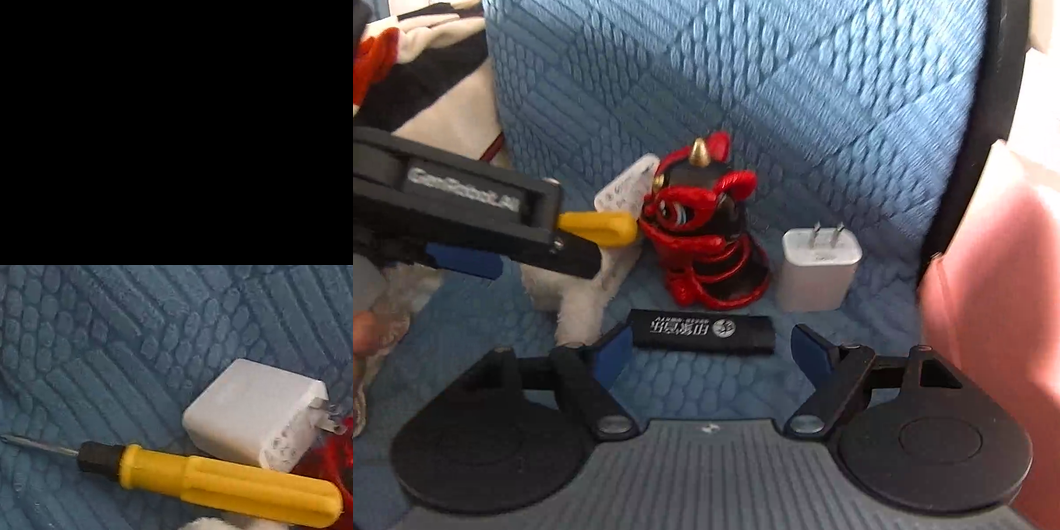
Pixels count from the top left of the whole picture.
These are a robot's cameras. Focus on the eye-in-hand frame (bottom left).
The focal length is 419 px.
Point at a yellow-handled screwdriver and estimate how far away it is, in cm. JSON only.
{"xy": [220, 480], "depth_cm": 17.7}
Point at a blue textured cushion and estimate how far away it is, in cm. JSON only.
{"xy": [192, 265], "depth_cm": 16.4}
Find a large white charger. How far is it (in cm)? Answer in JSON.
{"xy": [259, 422], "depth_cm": 18.8}
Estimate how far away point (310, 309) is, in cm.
17.9
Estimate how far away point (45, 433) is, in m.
0.203
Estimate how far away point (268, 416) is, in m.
0.188
